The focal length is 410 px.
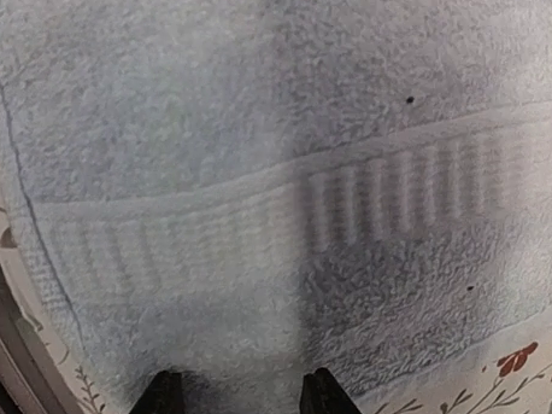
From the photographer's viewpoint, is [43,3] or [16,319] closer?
[43,3]

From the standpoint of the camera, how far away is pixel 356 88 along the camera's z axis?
0.075m

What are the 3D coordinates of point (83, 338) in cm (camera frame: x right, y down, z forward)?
(-4.5, 3.2, 8.8)

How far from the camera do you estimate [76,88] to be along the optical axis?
66mm

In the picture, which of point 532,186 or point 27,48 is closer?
point 27,48

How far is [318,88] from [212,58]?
0.067 feet

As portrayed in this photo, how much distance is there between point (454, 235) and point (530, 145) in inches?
1.18

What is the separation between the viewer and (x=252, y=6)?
66 millimetres

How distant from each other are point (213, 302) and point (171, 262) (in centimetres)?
1.4

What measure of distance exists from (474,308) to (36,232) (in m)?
0.113

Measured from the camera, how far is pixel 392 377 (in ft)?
0.366

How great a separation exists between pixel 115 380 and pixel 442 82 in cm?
10.5

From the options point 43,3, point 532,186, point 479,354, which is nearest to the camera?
point 43,3

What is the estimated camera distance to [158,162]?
0.074 meters

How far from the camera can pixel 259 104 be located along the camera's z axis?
0.240 ft

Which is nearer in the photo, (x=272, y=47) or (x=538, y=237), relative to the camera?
(x=272, y=47)

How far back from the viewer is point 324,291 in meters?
0.092

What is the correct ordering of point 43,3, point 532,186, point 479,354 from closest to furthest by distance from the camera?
point 43,3, point 532,186, point 479,354

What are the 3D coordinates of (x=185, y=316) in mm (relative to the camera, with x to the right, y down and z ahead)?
(-20, 25, 89)

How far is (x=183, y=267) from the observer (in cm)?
8.4

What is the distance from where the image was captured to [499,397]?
0.437 ft

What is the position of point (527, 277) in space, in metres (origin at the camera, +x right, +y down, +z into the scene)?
(0.076, 0.022, 0.107)

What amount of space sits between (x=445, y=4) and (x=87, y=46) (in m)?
0.070
